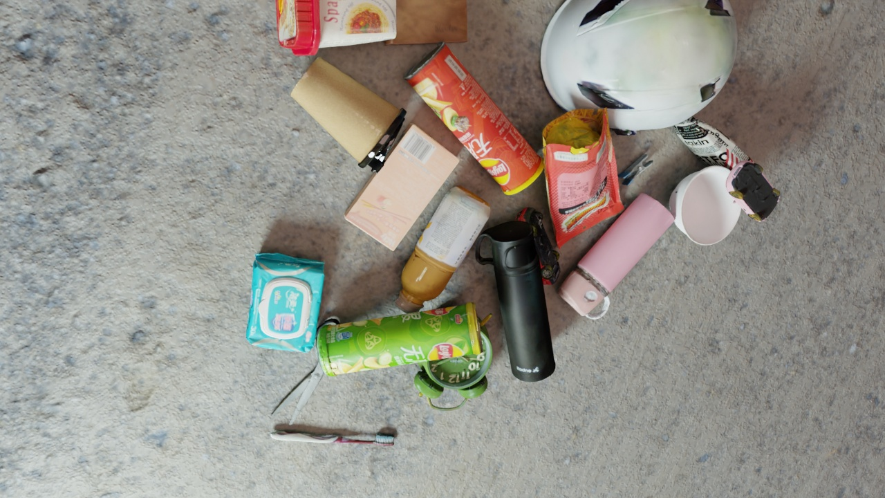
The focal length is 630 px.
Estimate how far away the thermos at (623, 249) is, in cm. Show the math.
Opposite edges: (659, 202), (573, 309)
Actual span across the line of sight ~ 20.8 cm
Apparent span = sqrt((659 - 573)**2 + (309 - 202)**2) = 137 px
Depth = focal length * actual span / apparent span = 630 * 20.8 / 137 = 95.6 cm
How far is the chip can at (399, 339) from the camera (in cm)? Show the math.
Opposite edges: (318, 353), (479, 327)
Actual span across the line of sight ~ 22.1 cm
Apparent span = sqrt((479 - 318)**2 + (353 - 327)**2) = 163 px
Depth = focal length * actual span / apparent span = 630 * 22.1 / 163 = 85.4 cm
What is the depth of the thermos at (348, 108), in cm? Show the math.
Opposite edges: (295, 85), (392, 145)
Actual span across the line of sight ~ 14.3 cm
Apparent span = sqrt((392 - 295)**2 + (145 - 85)**2) = 114 px
Depth = focal length * actual span / apparent span = 630 * 14.3 / 114 = 79.0 cm
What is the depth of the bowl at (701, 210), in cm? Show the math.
Opposite edges: (695, 172), (716, 243)
Actual span across the line of sight ~ 11.3 cm
Apparent span = sqrt((716 - 695)**2 + (243 - 172)**2) = 74 px
Depth = focal length * actual span / apparent span = 630 * 11.3 / 74 = 96.2 cm
